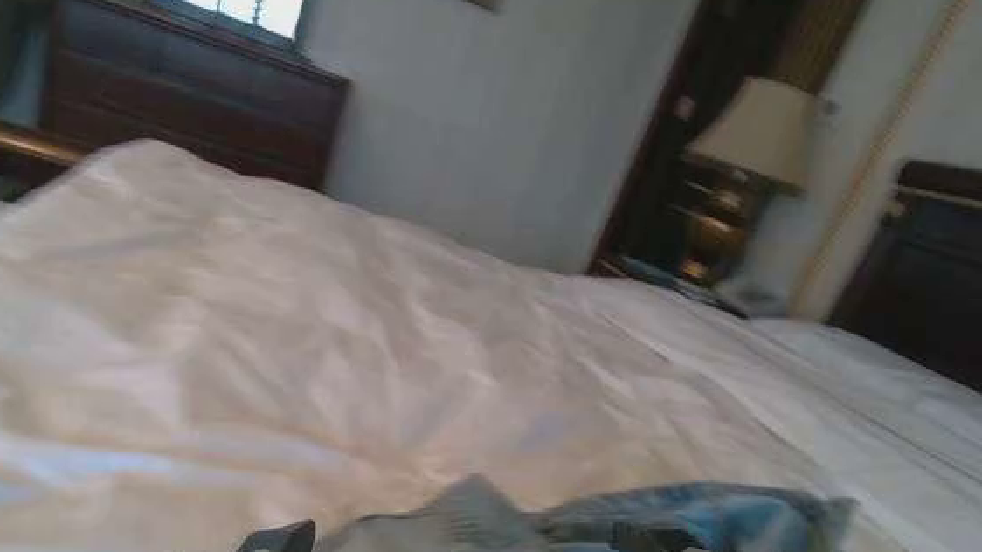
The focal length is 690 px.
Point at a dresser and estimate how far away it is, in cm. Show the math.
Location: (137, 70)
Opposite edges: (48, 57), (334, 131)
Apparent span = √((334 − 48)² + (131 − 57)²) = 295 px
Actual span ≈ 110.7 cm
Distance from the camera = focal length × actual span / apparent span = 690 × 110.7 / 295 = 258.9 cm
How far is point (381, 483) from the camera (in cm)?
54.2
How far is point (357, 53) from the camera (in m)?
3.236
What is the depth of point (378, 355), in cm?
74.6
